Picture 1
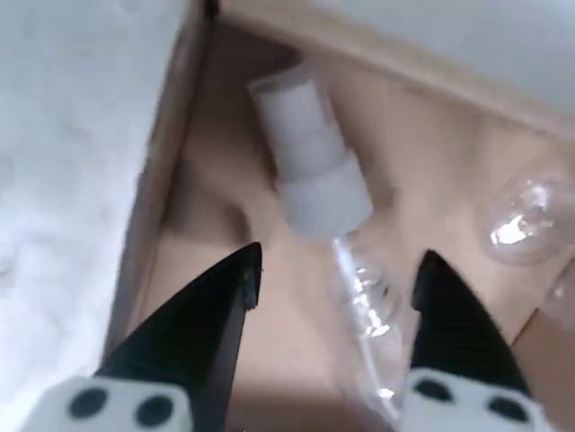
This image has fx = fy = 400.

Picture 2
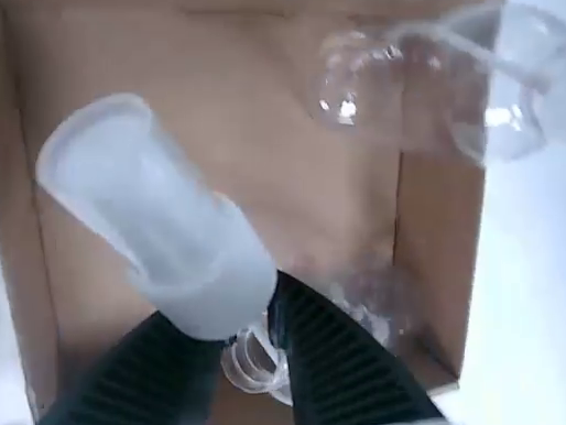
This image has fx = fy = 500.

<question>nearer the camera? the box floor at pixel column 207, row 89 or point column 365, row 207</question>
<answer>the box floor at pixel column 207, row 89</answer>
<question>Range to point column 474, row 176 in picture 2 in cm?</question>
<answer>20.2 cm</answer>
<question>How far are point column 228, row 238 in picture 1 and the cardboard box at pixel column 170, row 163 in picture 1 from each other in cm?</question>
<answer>3.1 cm</answer>
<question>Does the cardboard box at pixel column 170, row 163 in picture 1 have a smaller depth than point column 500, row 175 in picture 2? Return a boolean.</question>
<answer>true</answer>
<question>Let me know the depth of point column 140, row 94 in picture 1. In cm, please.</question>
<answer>10.7 cm</answer>
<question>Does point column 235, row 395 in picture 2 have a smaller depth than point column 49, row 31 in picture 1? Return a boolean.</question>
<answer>false</answer>
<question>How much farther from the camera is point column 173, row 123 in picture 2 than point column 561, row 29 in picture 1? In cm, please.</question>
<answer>7.5 cm</answer>
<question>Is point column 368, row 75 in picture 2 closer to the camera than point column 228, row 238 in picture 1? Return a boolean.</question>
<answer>false</answer>
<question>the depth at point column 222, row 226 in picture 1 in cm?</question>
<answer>13.2 cm</answer>
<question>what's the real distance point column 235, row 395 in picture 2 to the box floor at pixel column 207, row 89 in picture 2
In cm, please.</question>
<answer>12.7 cm</answer>
